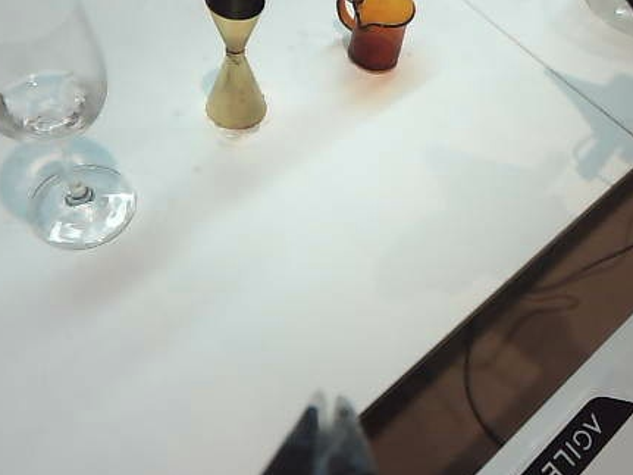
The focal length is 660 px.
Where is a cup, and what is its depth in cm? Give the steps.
Position in the image: (384, 9)
Edge pixels: (352, 34), (411, 18)
Span in the image = √((411 − 352)² + (34 − 18)²) = 61 px
True span ≈ 5.7 cm
Distance from the camera = focal length × true span / span in the image = 660 × 5.7 / 61 = 61.7 cm
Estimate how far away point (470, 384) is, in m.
1.23
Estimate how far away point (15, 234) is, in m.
0.49
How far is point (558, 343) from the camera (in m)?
1.30
